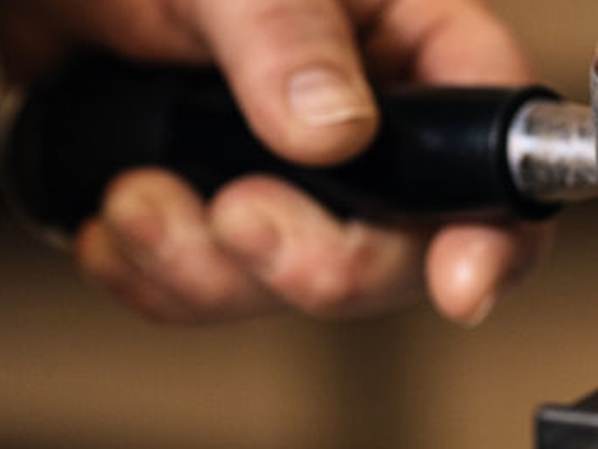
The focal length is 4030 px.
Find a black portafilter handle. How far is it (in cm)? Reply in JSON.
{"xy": [221, 147], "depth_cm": 76.4}
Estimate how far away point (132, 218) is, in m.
0.777
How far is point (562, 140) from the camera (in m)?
0.694
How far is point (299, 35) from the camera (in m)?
0.776
